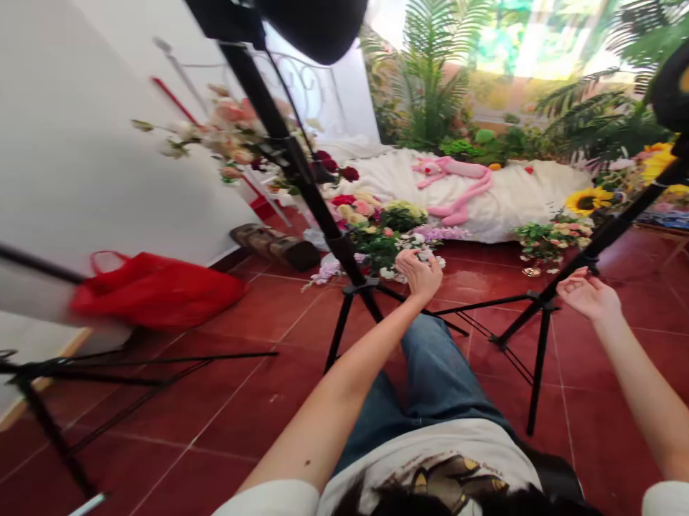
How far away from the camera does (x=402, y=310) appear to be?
0.410m

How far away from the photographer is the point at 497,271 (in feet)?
4.817

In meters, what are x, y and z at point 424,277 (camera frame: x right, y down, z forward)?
(0.144, 0.052, 0.443)

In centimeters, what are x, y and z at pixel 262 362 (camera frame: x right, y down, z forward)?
(-33.9, 64.4, 137.5)

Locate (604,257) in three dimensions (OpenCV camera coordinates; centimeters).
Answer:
(251.5, -0.8, 150.0)

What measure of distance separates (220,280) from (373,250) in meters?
0.822

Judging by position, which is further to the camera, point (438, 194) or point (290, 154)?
point (438, 194)

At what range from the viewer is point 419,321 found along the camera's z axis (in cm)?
62.0

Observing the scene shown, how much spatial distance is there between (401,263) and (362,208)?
1.018 meters

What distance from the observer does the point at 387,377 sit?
0.760 meters

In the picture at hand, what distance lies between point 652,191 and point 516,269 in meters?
1.449

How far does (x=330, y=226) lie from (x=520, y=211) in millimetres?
1291

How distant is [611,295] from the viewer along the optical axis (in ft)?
0.812

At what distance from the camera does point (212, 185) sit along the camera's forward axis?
1628 mm

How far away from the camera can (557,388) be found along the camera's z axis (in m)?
0.738

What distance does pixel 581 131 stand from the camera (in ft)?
2.590

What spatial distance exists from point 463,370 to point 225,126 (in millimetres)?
1262

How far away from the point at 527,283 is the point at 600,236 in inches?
48.35

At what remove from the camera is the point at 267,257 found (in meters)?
1.900

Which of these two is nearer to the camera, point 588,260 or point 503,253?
point 588,260
